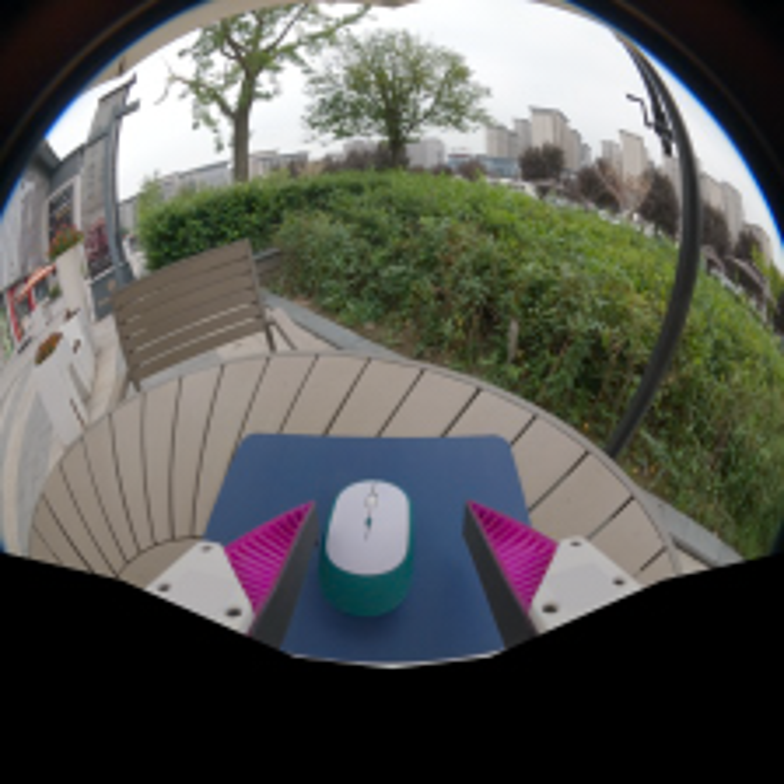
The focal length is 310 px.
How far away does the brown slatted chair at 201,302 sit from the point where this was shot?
70.2 cm
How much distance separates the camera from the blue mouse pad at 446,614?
15.6 cm
